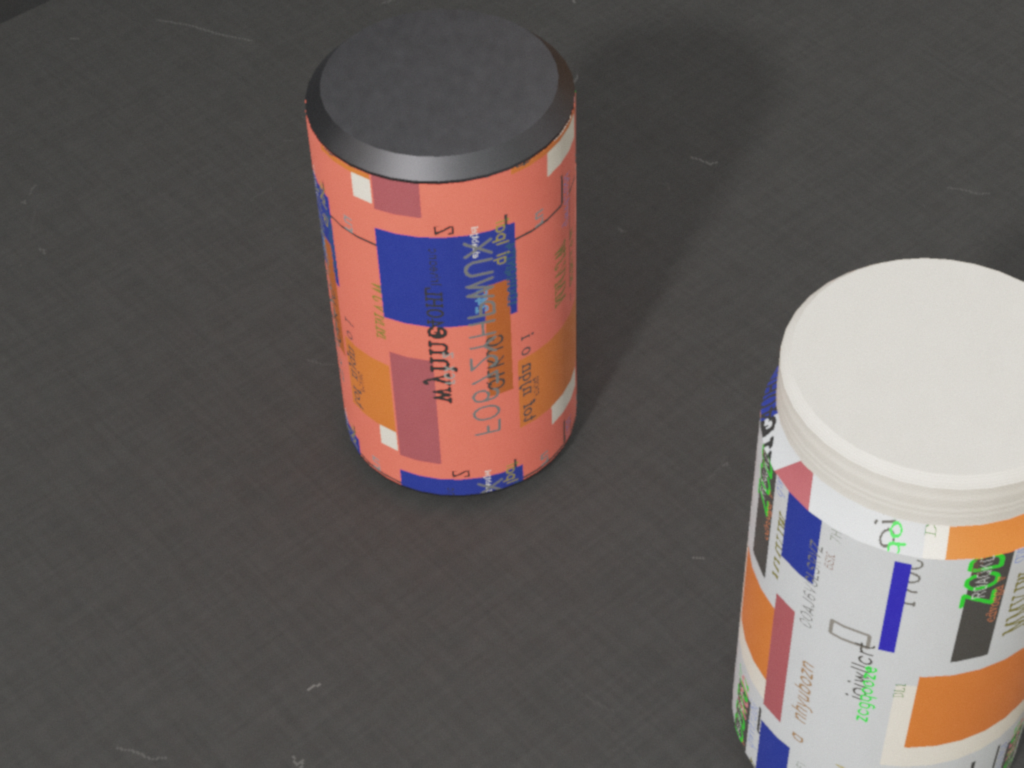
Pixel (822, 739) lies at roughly 434 millimetres from the camera.
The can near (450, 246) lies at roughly 463 millimetres from the camera.
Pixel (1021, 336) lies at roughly 392 millimetres from the camera.
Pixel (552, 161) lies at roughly 462 millimetres from the camera.
